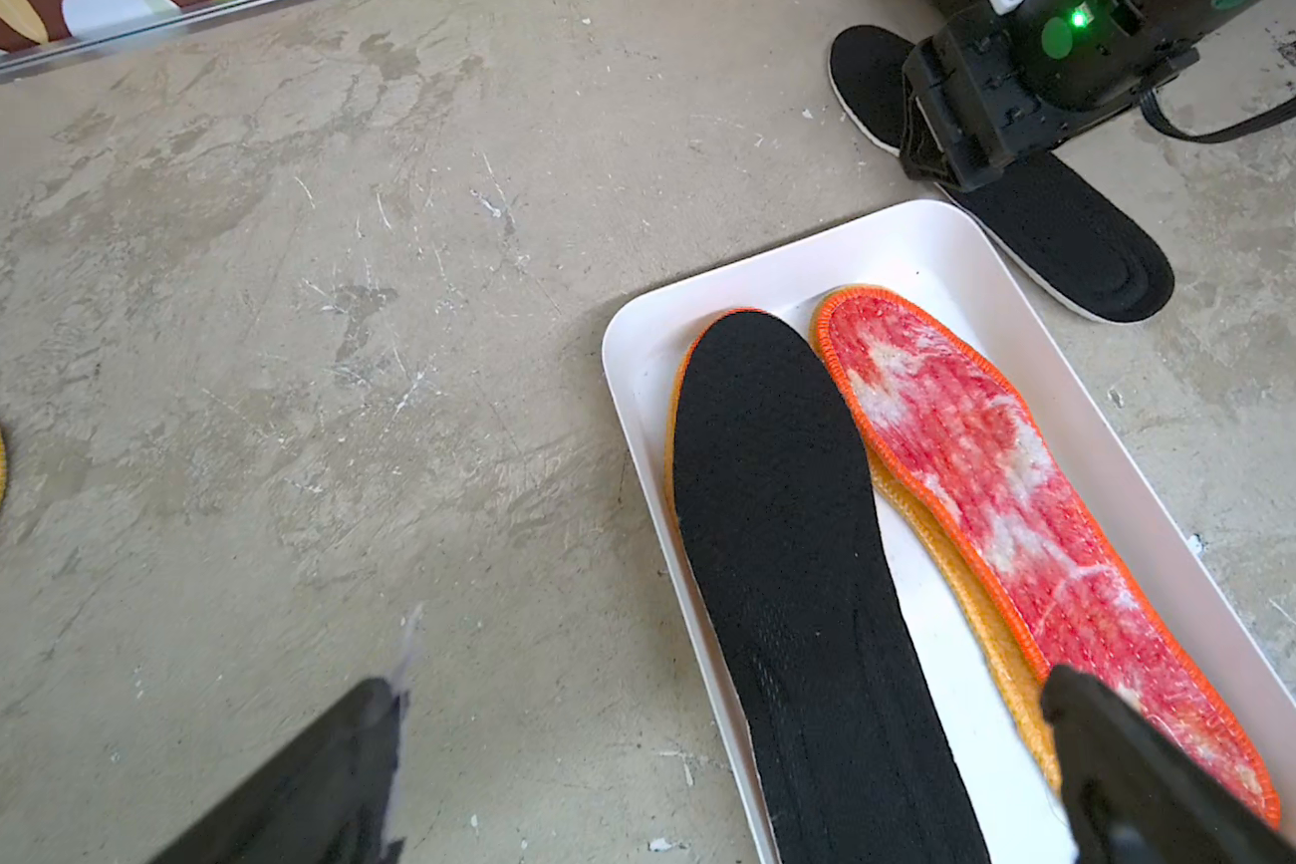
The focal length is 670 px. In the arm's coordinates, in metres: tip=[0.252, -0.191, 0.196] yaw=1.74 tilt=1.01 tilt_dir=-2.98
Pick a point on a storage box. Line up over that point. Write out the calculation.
Storage box: at (913, 247)
Going straight down, the gripper lands at: (731, 747)
Error right in the picture ≈ 0.095 m
Error up in the picture ≈ 0.211 m
Picture right, in the arm's axes = (cos(yaw), sin(yaw)) = (cos(1.74), sin(1.74)) = (-0.168, 0.986)
Picture up, in the arm's axes = (-sin(yaw), cos(yaw)) = (-0.986, -0.168)
Move = error right × picture right + error up × picture up = 0.095 × (-0.168, 0.986) + 0.211 × (-0.986, -0.168) = (-0.224, 0.058) m
New position = tip + move = (0.252, -0.191) + (-0.224, 0.058) = (0.028, -0.133) m
Length of the move = √((-0.224)² + 0.058²) = 0.231 m
Lined up to begin with (within 0.02 m)? 0.231 ≥ 0.02, so no
